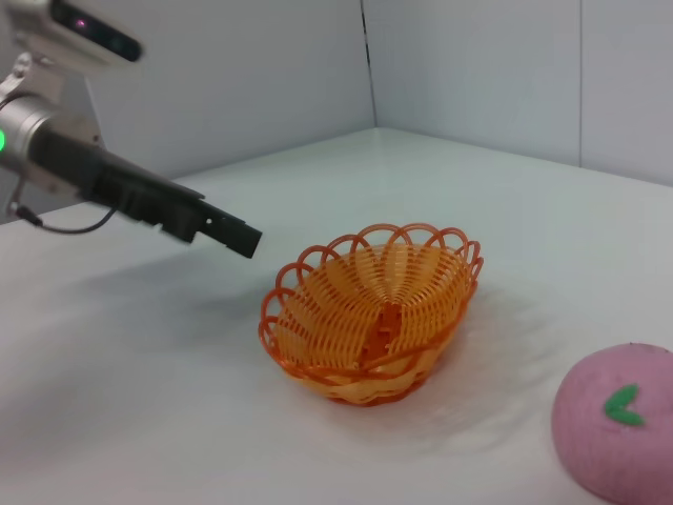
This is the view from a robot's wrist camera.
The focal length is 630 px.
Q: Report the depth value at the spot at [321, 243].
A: I'd estimate 59.6 centimetres.
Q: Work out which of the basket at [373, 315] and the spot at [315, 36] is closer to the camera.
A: The basket at [373, 315] sits closer.
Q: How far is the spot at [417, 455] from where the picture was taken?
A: Looks like 31.1 centimetres.
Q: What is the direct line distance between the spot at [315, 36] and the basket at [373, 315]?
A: Straight line: 66.3 centimetres.
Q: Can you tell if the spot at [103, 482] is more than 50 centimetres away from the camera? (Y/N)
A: N
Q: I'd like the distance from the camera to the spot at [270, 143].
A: Estimated at 98.4 centimetres.
